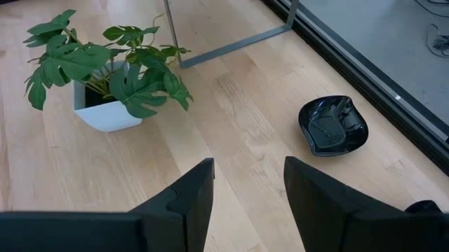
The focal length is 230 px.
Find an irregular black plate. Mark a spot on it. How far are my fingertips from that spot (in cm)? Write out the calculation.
Where the fingertips would meet: at (247, 165), depth ≈ 10.9 cm
Irregular black plate: at (332, 123), depth ≈ 30.4 cm
Ahead = object depth - fingertip depth = 30.4 - 10.9 = 19.5 cm
Right of the fingertips ≈ 13.5 cm
Down from the fingertips ≈ -2.4 cm
Total distance = √(ahead² + right² + down²) = √(19.5² + 13.5² + (-2.4)²) = 23.8 cm
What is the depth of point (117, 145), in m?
0.303
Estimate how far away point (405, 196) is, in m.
0.275
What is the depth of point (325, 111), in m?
0.310
